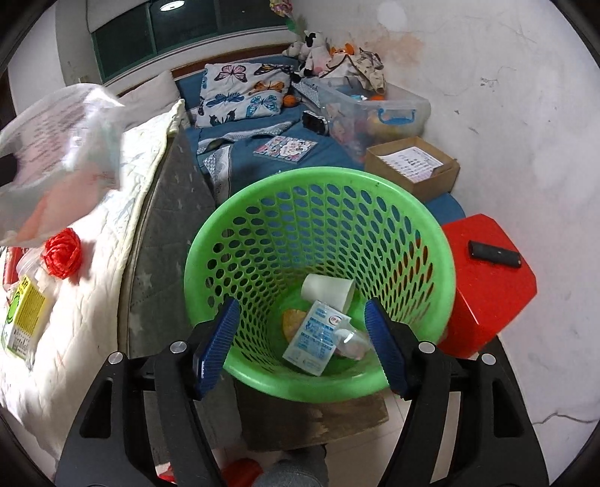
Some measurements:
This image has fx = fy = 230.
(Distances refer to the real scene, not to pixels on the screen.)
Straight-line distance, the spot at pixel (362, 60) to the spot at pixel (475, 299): 103cm.
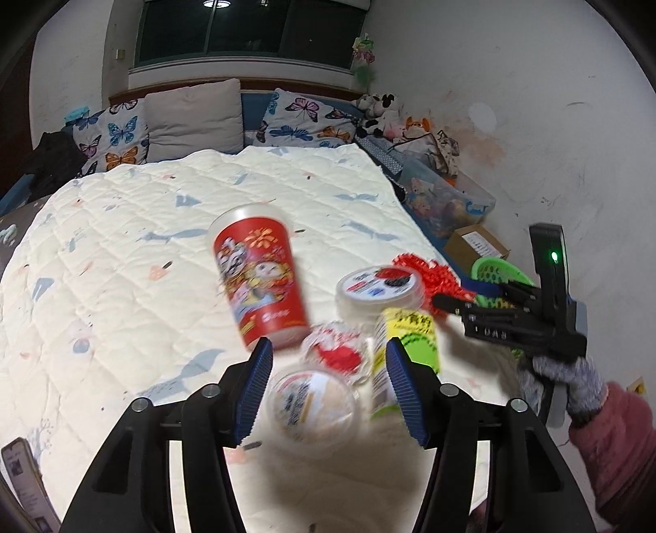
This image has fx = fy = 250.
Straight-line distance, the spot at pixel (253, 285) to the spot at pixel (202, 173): 36cm.
